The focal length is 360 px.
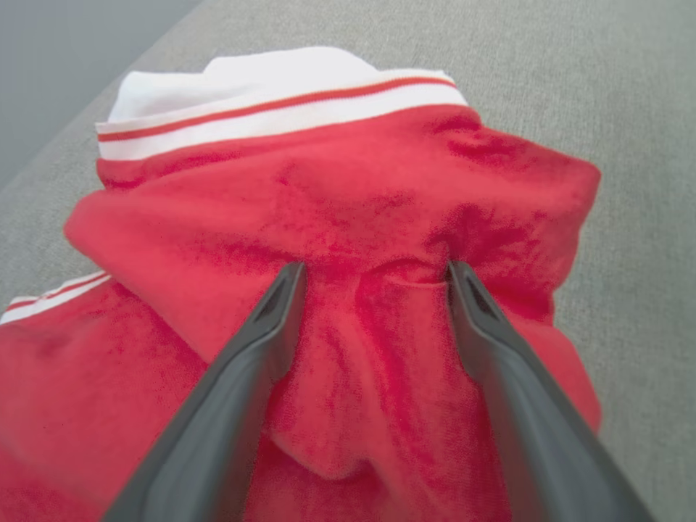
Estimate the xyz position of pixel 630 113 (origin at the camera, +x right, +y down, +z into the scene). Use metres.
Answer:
(0.182, -0.095, 0.213)

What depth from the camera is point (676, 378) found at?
0.136 metres

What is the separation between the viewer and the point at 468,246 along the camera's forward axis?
0.108 m

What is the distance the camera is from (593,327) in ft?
0.483

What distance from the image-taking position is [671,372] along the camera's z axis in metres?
0.137

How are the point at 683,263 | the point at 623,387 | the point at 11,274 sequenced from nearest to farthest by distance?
the point at 623,387
the point at 683,263
the point at 11,274

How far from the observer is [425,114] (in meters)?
0.125

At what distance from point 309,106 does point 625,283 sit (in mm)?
163

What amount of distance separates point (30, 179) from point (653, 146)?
15.93 inches

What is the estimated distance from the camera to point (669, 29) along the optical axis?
0.777 feet

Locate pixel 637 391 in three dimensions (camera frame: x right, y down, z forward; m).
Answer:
(0.115, 0.052, 0.134)

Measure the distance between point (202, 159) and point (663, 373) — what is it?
205 mm

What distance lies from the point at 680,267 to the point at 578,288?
5.8 centimetres

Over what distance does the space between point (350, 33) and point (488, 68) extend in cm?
12.8

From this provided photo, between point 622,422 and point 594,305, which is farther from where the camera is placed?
point 594,305

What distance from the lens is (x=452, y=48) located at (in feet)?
0.899

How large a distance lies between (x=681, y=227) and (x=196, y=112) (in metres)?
0.244

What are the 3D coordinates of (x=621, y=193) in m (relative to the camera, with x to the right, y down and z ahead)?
(0.151, -0.037, 0.185)

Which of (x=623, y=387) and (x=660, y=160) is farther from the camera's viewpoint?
(x=660, y=160)

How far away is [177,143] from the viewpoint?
144 millimetres

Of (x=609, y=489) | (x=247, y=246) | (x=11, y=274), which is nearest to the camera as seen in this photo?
(x=609, y=489)

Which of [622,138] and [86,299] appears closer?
[86,299]

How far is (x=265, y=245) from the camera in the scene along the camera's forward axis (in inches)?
4.49
